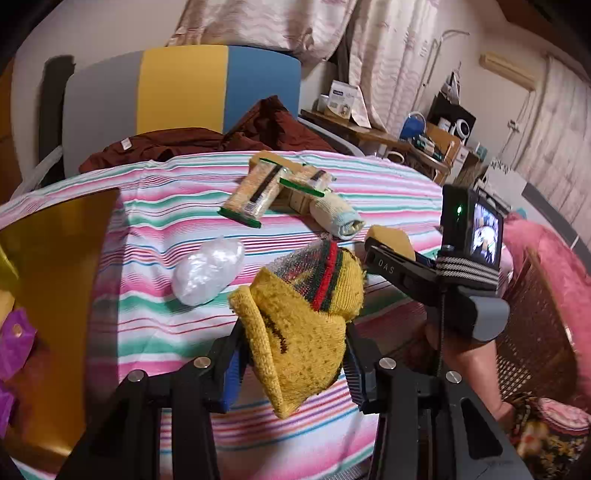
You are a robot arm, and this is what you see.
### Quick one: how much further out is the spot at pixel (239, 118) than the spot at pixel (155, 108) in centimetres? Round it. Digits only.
21

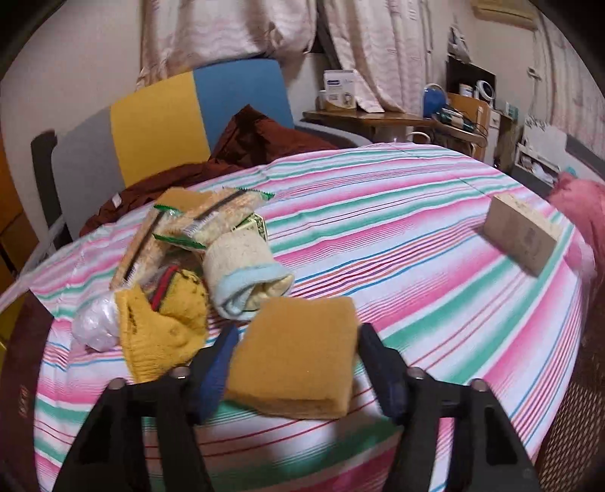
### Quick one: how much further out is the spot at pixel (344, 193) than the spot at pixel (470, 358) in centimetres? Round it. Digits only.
19

